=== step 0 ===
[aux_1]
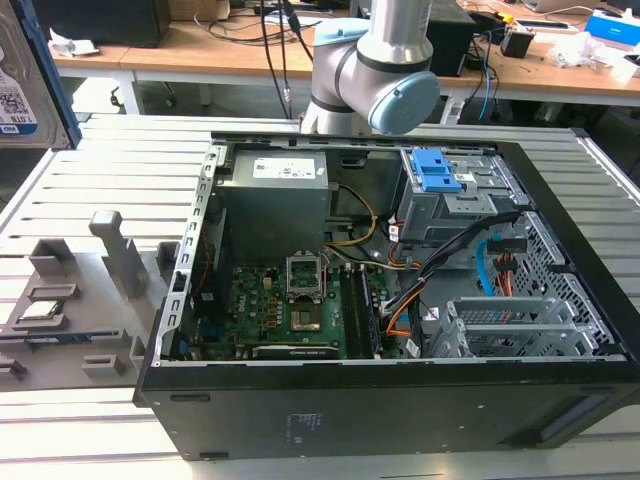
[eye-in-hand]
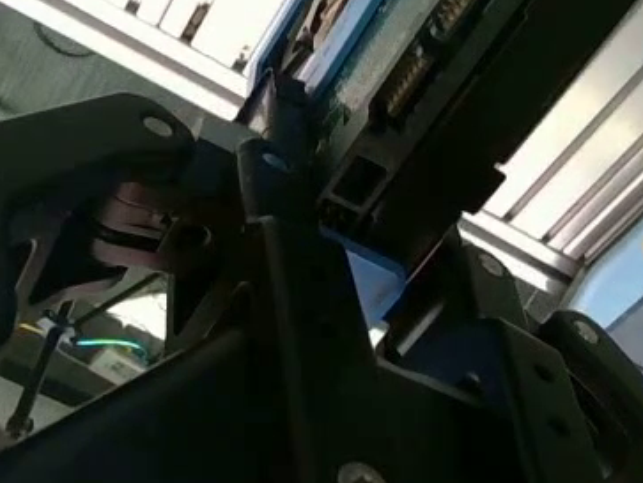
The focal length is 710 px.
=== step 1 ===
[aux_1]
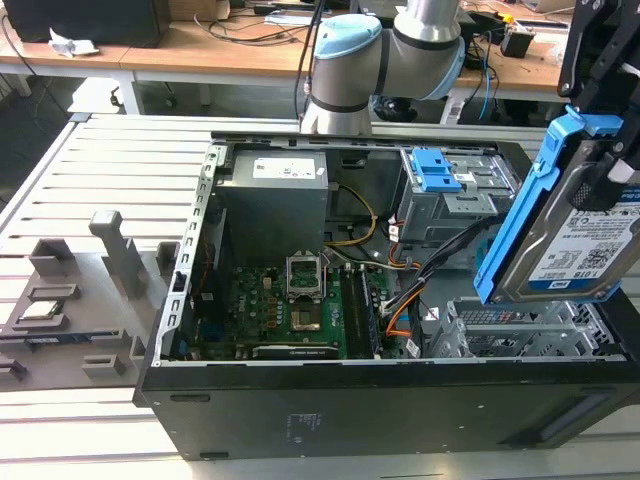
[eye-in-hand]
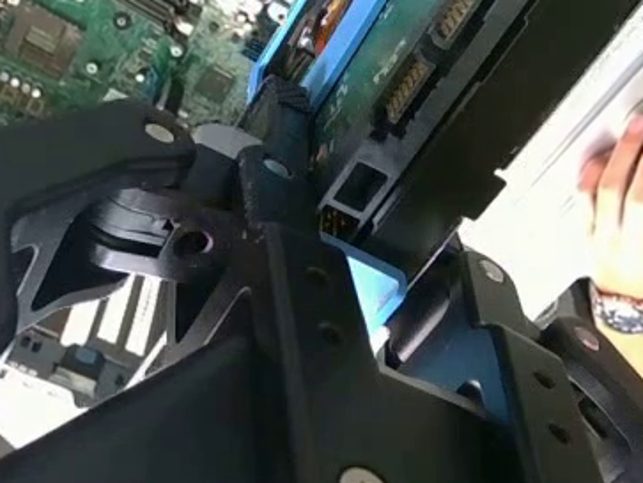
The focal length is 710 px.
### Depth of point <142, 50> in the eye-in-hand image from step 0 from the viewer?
0.469 m.

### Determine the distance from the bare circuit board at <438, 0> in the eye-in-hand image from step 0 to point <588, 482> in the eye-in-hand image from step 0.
The distance is about 0.070 m.

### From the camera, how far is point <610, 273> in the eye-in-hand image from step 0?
That's 0.547 m.

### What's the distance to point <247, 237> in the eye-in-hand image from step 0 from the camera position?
0.098 m or so.

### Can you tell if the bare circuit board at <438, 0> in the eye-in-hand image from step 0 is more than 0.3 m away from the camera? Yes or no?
No.

